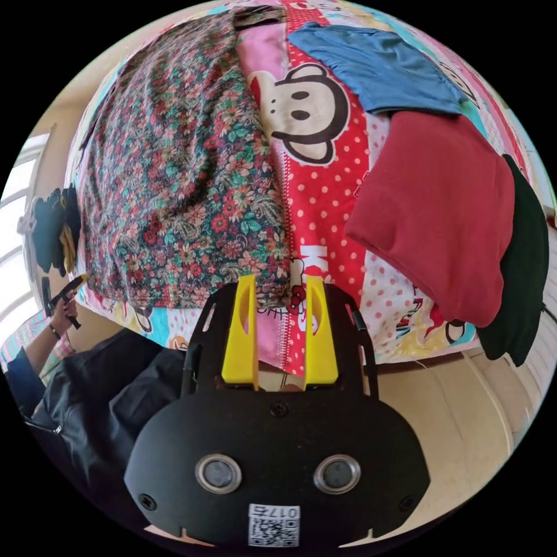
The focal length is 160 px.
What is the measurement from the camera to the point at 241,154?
7.42 inches

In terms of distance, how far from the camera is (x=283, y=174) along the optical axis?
19.2 cm

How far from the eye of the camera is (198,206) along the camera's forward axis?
9.07 inches

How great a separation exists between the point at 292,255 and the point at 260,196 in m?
0.090

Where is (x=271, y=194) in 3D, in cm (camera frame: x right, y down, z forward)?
(-0.8, -11.7, 19.5)

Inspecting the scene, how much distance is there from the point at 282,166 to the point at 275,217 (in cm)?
7.8

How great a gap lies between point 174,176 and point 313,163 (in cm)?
24.3

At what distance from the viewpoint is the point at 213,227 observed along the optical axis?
0.747ft

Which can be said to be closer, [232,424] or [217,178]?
[232,424]

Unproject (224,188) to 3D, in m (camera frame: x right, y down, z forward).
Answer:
(-0.079, -0.140, 0.210)

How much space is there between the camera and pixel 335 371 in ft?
0.198

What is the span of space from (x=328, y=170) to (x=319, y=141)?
0.051m

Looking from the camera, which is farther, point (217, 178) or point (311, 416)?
point (217, 178)

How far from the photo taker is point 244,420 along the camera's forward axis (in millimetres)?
40

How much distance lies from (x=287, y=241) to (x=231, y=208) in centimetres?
9.5

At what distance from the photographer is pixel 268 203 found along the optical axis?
7.79 inches

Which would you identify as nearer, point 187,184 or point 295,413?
point 295,413

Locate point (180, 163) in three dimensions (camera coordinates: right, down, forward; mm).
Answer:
(-178, -219, 216)

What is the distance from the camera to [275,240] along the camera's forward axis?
0.667ft

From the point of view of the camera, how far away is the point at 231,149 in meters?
0.189

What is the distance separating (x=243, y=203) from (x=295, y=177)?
7.9cm
